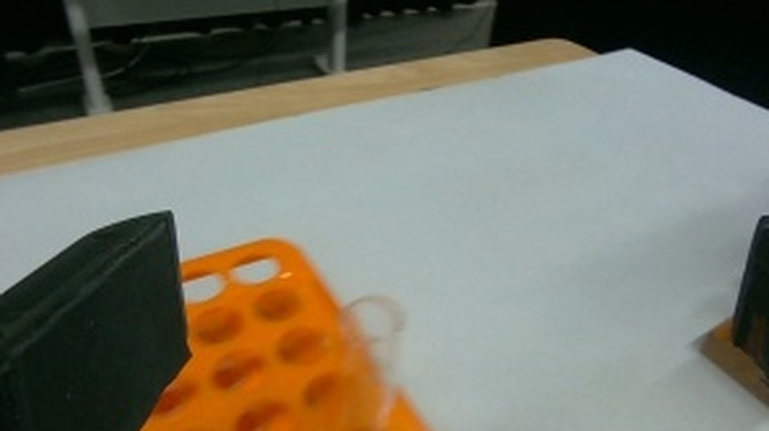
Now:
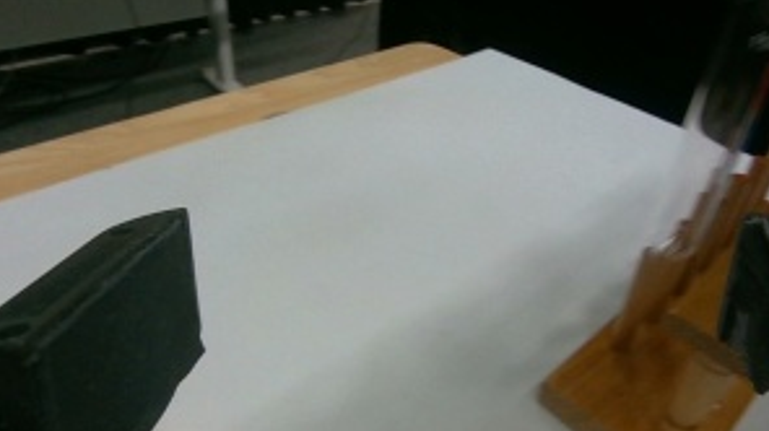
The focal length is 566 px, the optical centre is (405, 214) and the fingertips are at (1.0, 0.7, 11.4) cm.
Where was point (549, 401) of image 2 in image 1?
[713, 351]
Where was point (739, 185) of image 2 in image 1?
out of view
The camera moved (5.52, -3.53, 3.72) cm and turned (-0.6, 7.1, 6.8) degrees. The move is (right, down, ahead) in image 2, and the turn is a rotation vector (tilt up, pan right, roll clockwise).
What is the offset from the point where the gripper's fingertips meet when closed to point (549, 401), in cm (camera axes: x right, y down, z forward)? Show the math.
In image 1: (713, 351)
Lens distortion: small
Without the rotation = (713, 351) rotated by (0.6, -7.1, -6.8) degrees = (640, 306)
Parallax in y = 306 - 401 = -95 px
Pixels from centre = 306 - 214 = 92 px
Depth = (focal length * move down - pixels from centre * move ahead) / parallax = (566 * (-3.53) - 92 * 3.72) / (-95) = (-1997.98 - 342.24) / (-95) = -2340.22 / (-95) = 24.6 cm
Right of the camera = (x - centre x) * depth / focal length = (549 - 405) * 24.6 / 566 = 6.3 cm
Down from the camera = (y - centre y) * depth / focal length = (401 - 214) * 24.6 / 566 = 8.1 cm
Offset = (right, down, depth) - fingertips = (6.3, 8.1, 24.6) - (1.0, 0.7, 11.4) = (5.3, 7.4, 13.2) cm
Between the fingers? no
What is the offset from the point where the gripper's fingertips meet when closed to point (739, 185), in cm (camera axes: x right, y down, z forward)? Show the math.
In image 1: out of view, so can't triangulate
Depth ≈ 28.4 cm
Right of the camera ≈ 16.9 cm
Down from the camera ≈ -1.4 cm
Offset = (right, down, depth) - fingertips = (16.9, -1.4, 28.4) - (1.0, 0.7, 11.4) = (15.9, -2.1, 17.0) cm
Between the fingers? no
